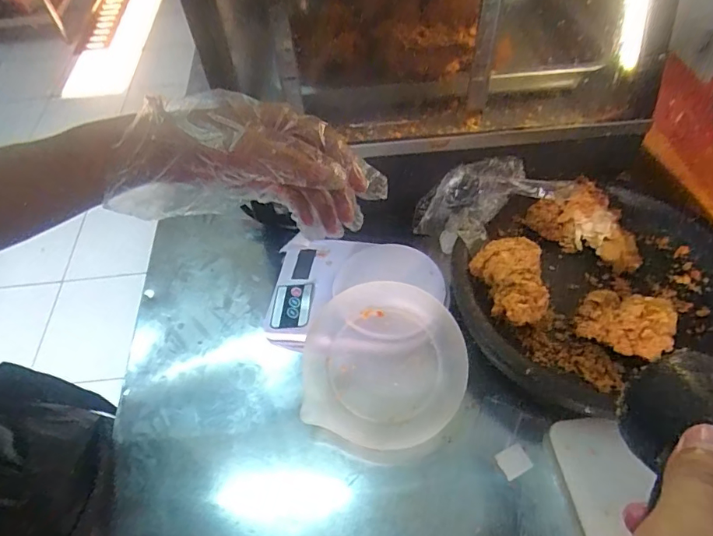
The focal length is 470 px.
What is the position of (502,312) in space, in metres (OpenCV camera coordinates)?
(0.143, 0.044, 0.459)

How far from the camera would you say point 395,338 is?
19.17 inches

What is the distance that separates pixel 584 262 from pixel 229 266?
418 millimetres

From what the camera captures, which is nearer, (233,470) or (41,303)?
(233,470)

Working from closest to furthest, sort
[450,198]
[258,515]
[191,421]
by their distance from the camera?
[258,515] < [191,421] < [450,198]

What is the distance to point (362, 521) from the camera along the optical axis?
0.422 m

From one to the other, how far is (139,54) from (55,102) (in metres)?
0.481

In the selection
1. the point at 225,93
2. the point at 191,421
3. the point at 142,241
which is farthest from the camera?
the point at 142,241

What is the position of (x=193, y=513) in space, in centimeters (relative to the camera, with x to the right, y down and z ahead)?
(-14.9, 22.3, 42.7)

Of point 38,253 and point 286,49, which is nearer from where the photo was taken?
point 286,49

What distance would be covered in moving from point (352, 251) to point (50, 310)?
144.2cm

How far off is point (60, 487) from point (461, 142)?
50.1 cm

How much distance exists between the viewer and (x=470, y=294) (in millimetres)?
479

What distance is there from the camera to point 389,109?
1.808ft

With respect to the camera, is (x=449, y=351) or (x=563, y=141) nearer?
(x=449, y=351)

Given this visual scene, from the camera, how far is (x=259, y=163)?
1.008 ft

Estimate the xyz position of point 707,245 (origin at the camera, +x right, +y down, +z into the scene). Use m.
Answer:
(0.374, -0.024, 0.499)

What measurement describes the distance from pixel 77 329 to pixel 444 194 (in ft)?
5.004

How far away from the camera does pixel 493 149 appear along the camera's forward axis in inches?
21.15

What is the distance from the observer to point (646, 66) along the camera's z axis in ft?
1.631

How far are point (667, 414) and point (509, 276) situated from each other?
0.262 m

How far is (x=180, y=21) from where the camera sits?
7.635ft

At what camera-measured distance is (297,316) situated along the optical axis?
0.523m
